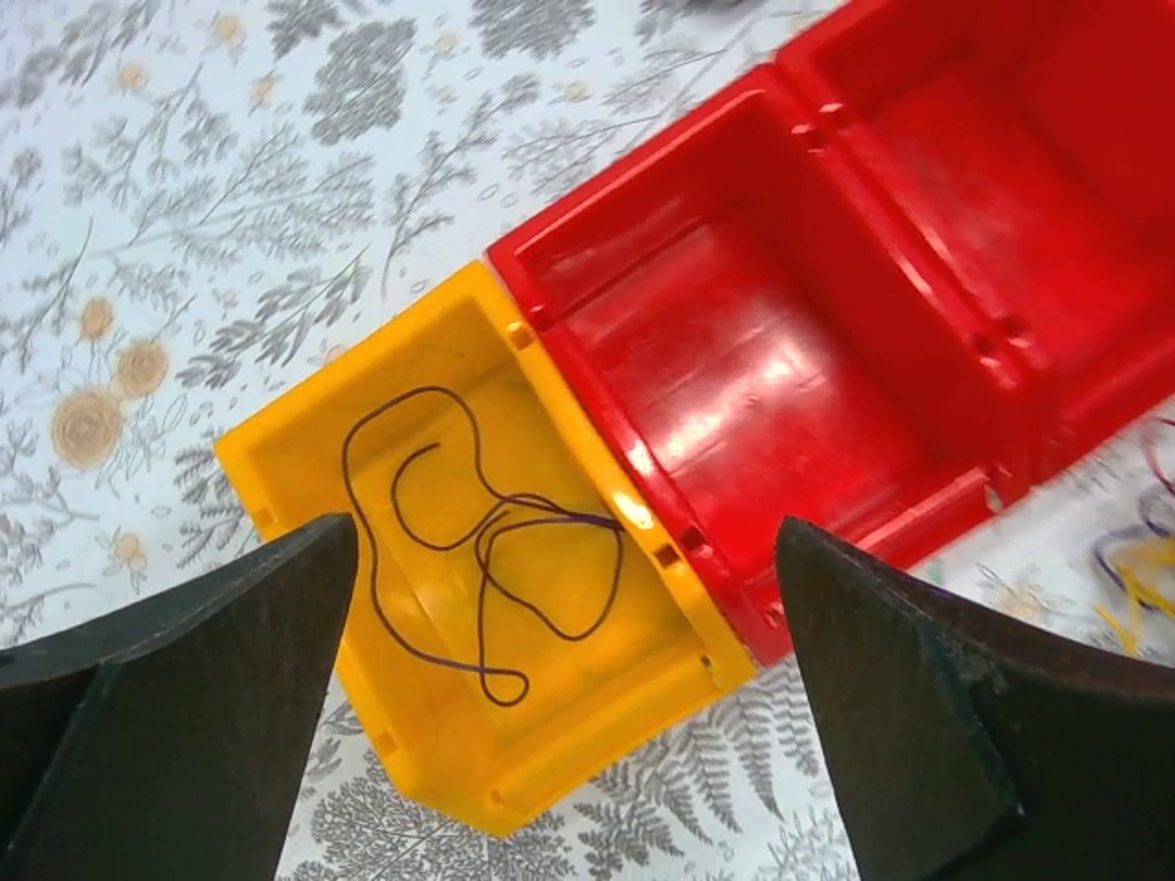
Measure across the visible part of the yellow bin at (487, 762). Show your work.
Physical size ~ 17.9 cm
Edges: (335, 362), (603, 768)
Size in the image = sqrt((603 - 335)**2 + (768 - 362)**2) = 486 px
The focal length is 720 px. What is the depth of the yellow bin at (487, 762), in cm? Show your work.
Depth = focal length * physical size / size in the image = 720 * 17.9 / 486 = 26.5 cm
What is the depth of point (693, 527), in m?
0.231
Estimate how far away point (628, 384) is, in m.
0.317
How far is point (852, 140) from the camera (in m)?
0.240
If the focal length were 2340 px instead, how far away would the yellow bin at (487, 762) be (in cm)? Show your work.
Depth = focal length * physical size / size in the image = 2340 * 17.9 / 486 = 86.2 cm
